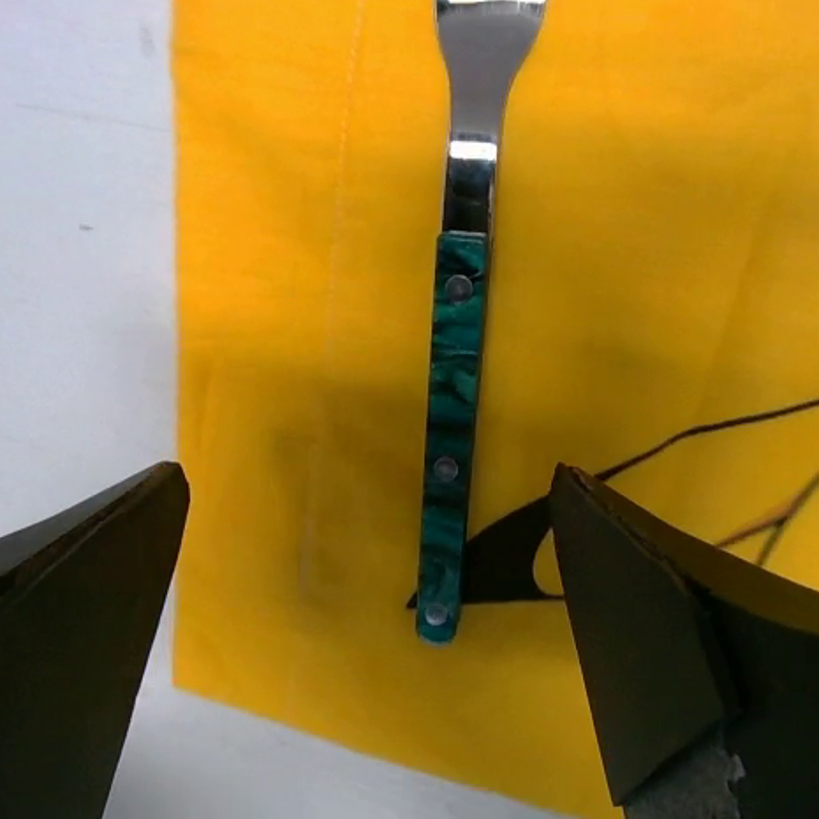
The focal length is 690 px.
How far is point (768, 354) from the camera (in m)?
0.154
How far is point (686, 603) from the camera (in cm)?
8.4
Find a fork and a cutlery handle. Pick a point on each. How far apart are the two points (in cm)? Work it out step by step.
Fork: pixel (488, 13), depth ≈ 14.5 cm
Cutlery handle: pixel (460, 250), depth ≈ 15.8 cm
Offset across the image ≈ 4.8 cm
Depth offset = 15.8 - 14.5 = 1.3 cm
Distance = sqrt(offset across the image^2 + depth offset^2) = sqrt(4.8^2 + 1.3^2) = 5.0 cm
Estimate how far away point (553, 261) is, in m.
0.159
